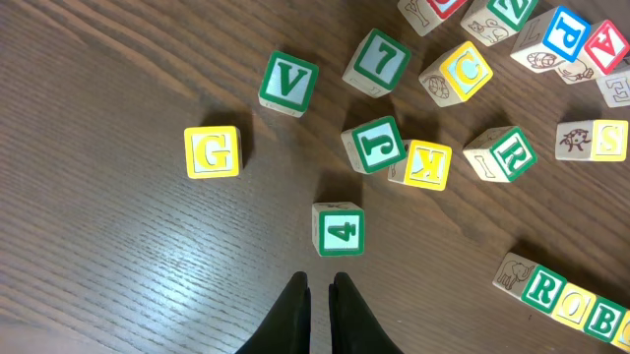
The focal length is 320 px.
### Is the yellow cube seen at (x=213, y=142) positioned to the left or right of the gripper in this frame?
left

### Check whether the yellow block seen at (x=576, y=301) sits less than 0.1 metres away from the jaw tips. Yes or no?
no

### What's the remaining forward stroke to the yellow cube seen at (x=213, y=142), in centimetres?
10.8 centimetres

